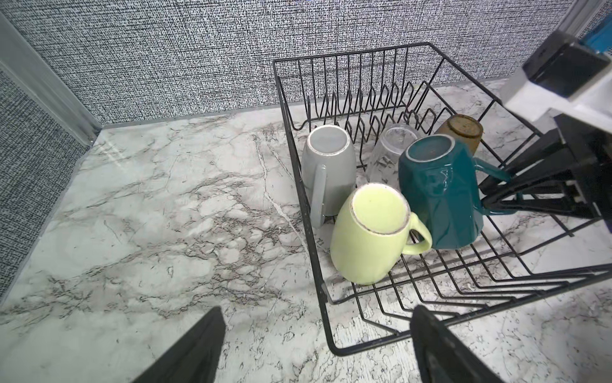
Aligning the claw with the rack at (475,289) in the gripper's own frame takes 214 millimetres to the right and 143 millimetres down.
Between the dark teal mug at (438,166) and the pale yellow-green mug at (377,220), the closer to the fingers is the pale yellow-green mug.
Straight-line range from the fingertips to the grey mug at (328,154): 181 millimetres.
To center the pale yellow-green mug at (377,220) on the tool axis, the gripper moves 61 millimetres to the right and 23 millimetres down.
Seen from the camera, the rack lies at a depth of 282 millimetres.
